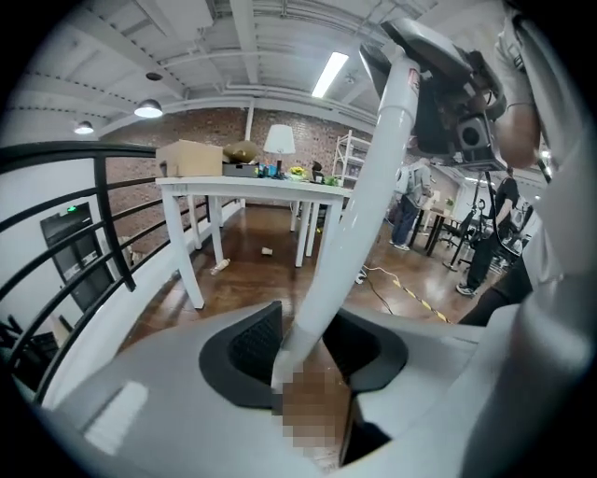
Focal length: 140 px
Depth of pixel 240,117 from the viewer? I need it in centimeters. 260.6 centimeters
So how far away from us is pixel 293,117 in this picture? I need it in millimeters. 2802 millimeters
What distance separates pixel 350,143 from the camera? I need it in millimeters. 2646 millimeters
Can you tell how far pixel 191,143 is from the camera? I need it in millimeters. 412 millimeters
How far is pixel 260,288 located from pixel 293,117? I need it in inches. 145.1 inches
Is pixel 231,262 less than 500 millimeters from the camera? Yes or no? no
